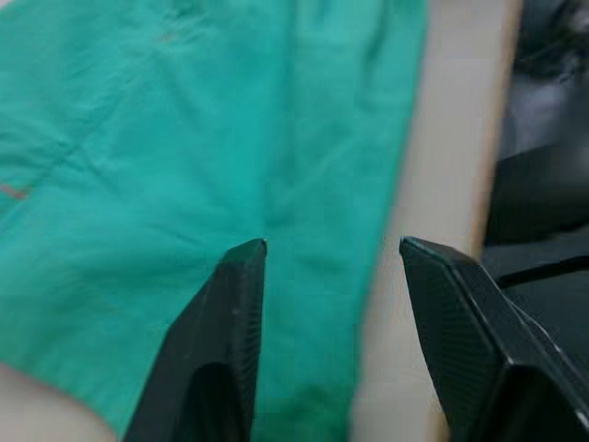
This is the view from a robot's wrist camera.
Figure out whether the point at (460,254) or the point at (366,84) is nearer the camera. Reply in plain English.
The point at (460,254) is closer.
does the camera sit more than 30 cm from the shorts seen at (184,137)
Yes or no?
No
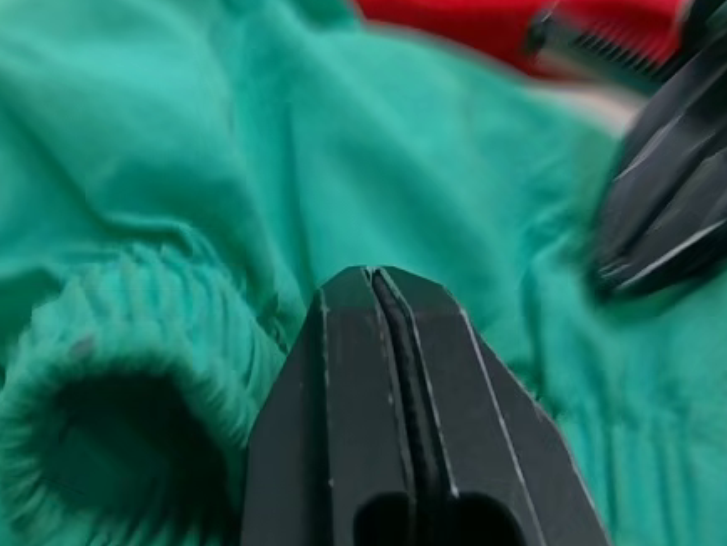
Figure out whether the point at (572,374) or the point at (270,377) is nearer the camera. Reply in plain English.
The point at (270,377) is closer.
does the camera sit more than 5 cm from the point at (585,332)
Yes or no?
Yes
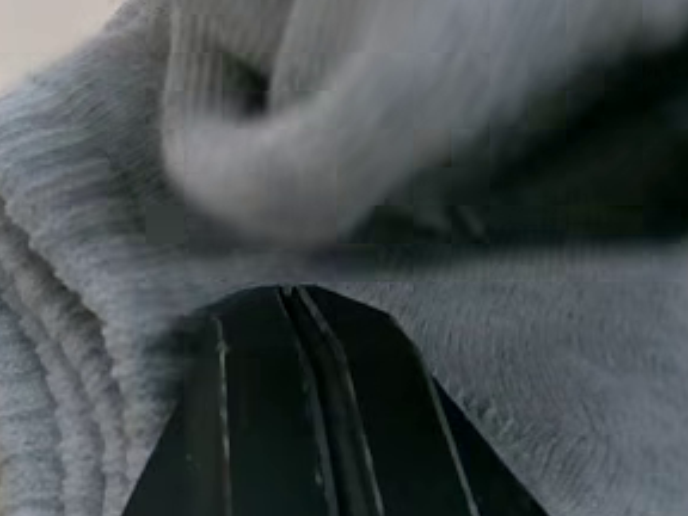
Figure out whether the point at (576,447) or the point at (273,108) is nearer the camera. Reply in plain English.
The point at (273,108) is closer.
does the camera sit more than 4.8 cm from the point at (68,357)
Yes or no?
Yes
